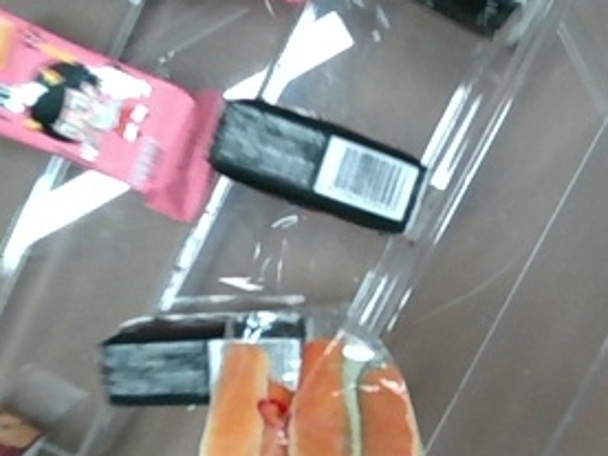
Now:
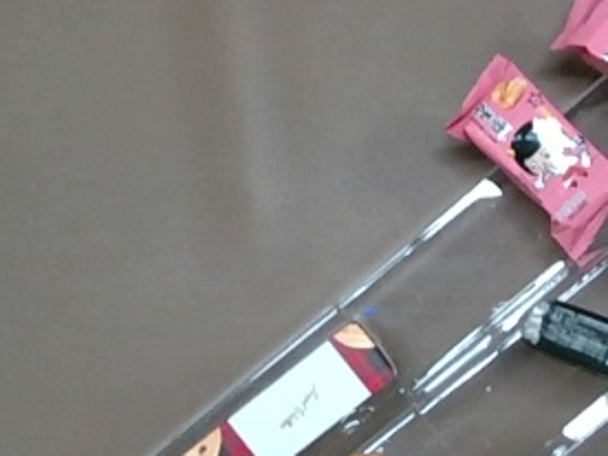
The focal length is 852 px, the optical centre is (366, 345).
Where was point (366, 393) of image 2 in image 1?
out of view
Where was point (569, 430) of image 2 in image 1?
hidden
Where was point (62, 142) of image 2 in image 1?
out of view
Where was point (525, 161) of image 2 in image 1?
[57, 129]
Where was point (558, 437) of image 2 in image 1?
hidden
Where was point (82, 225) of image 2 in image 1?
out of view
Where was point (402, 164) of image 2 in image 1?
out of view
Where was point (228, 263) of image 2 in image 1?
out of view
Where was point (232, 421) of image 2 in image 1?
out of view
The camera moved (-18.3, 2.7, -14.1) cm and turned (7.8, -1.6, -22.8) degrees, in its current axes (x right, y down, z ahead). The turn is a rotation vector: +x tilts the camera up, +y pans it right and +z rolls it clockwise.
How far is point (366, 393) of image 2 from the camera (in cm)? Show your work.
In image 1: out of view, so can't triangulate
Estimated depth ≈ 48.2 cm
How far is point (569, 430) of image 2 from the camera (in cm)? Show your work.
In image 1: hidden, so can't triangulate
Estimated depth ≈ 58.6 cm
